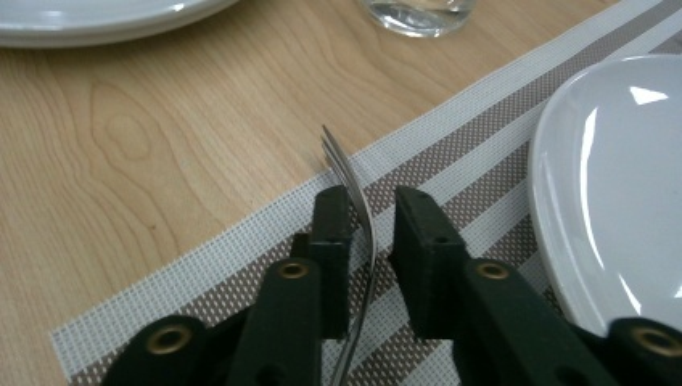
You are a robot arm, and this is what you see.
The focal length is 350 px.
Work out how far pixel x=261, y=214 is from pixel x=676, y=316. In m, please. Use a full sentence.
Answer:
The vector from pixel x=261, y=214 to pixel x=676, y=316 has a length of 0.147 metres.
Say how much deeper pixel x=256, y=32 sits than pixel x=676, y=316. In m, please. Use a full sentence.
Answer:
The depth offset of pixel x=256, y=32 relative to pixel x=676, y=316 is 0.049 metres.
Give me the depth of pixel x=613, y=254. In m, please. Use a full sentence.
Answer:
In this image, the depth of pixel x=613, y=254 is roughly 0.128 metres.
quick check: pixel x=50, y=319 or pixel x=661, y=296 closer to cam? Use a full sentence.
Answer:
In the depth comparison of pixel x=50, y=319 and pixel x=661, y=296, the closer one is pixel x=50, y=319.
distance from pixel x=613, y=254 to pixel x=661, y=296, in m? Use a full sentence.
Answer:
The vector from pixel x=613, y=254 to pixel x=661, y=296 has a length of 0.019 metres.
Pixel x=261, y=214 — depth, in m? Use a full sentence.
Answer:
The picture puts pixel x=261, y=214 at a depth of 0.122 metres.
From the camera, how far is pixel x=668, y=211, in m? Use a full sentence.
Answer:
From the lens, pixel x=668, y=211 is about 0.140 metres away.
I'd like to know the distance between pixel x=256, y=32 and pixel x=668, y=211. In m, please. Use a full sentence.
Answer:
distance from pixel x=256, y=32 to pixel x=668, y=211 is roughly 0.195 metres
